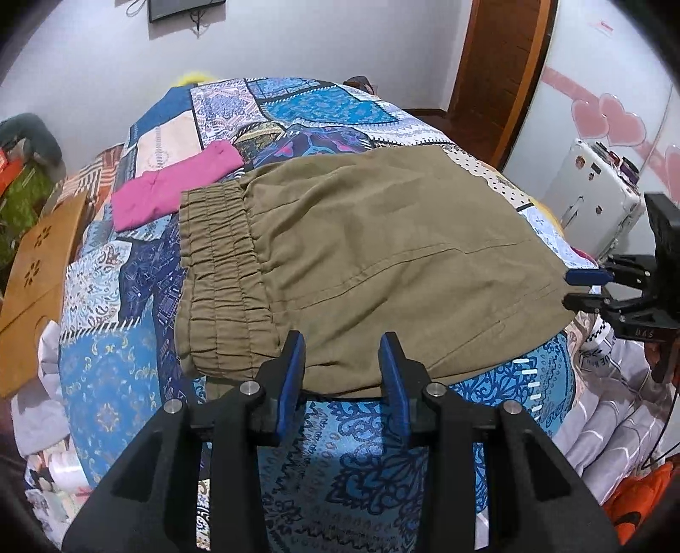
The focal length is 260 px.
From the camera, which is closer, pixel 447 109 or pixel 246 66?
pixel 246 66

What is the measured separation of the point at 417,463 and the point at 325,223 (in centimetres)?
15.7

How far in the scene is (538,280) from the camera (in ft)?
0.60

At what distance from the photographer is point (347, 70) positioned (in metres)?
1.38

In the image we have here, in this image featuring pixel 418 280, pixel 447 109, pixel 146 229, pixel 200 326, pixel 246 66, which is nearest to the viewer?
pixel 200 326

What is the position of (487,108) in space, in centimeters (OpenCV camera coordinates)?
(121.0, -137.9, 159.7)

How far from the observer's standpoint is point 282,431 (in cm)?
6.4

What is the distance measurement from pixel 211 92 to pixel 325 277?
0.72m

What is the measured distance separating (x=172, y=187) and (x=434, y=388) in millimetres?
486

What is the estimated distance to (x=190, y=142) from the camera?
466mm

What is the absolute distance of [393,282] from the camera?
15.5 centimetres

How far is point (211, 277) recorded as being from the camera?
0.14 metres

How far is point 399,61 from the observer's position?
146.1cm

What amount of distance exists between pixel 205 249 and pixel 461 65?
2.57m

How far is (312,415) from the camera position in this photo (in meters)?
0.11

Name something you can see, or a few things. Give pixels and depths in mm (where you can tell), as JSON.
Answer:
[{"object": "wooden board", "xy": [34, 264]}, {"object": "elastic waistband", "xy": [221, 277], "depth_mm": 143}, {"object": "white case", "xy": [595, 204]}, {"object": "patchwork bedspread", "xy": [106, 383]}, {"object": "folded pink cloth", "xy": [170, 192], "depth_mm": 366}, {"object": "wooden door", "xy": [502, 64]}]

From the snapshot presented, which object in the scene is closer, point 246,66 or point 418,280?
point 418,280

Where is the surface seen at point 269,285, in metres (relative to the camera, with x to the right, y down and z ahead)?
(-0.041, 0.006, 0.145)
